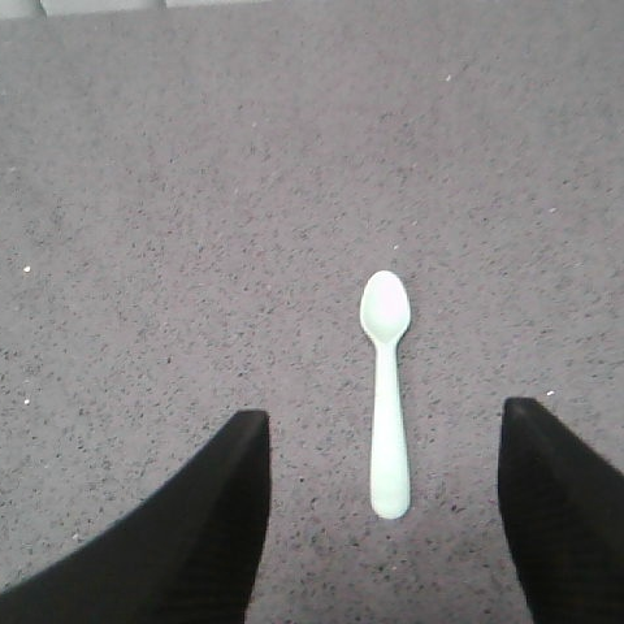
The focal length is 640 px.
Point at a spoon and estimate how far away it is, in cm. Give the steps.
Position in the image: (388, 390)
Edge pixels: (384, 271), (384, 518)
Size in pixels = 518 - 271 = 247 px
Physical size ≈ 15.8 cm
Distance from the camera = focal length · physical size / size in pixels = 640 · 15.8 / 247 = 40.9 cm
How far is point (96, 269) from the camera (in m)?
0.453
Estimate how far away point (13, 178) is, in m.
0.508
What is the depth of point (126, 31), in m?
0.615
